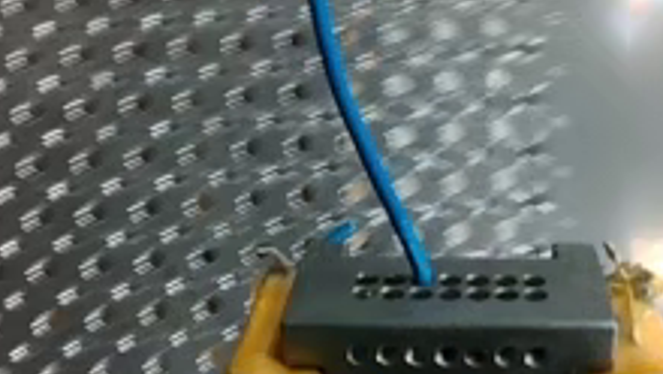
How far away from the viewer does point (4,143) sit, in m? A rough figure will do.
From the viewpoint of this photo, point (4,143) is 0.37 m away.
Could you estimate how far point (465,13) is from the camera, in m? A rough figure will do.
The estimated depth of point (465,13) from the camera is 0.36 m.
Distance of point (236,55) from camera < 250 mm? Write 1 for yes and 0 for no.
0
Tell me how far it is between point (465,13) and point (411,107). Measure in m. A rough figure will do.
The real-world distance between point (465,13) and point (411,107) is approximately 0.04 m.
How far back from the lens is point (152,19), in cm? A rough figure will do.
From the viewpoint of this photo, point (152,19) is 36 cm away.
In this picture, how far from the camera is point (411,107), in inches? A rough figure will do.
Looking through the camera, point (411,107) is about 14 in away.
